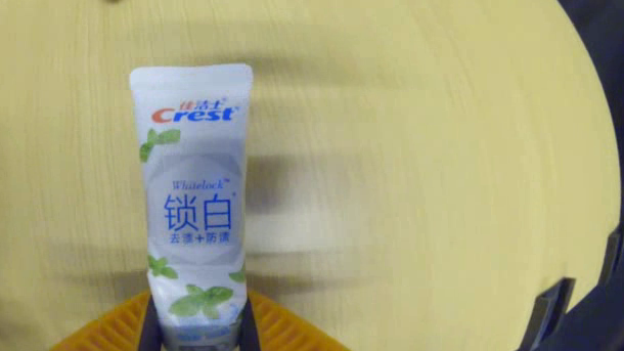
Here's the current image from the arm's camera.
Which object lies further away from the lens, pixel 238,335 or pixel 18,87? Reply in plain English.
Between pixel 18,87 and pixel 238,335, the one that lies farther from the camera is pixel 18,87.
Compute the depth of the toothpaste near 191,208 in camera coordinates. Reply in plain English.
The toothpaste near 191,208 is at a depth of 108 millimetres.
Under 450 millimetres from the camera, pixel 428,215? Yes or no?
yes
Find the distance between the toothpaste near 191,208 and pixel 18,87. Reply in plain English.
Measured point to point, the toothpaste near 191,208 and pixel 18,87 are 186 millimetres apart.
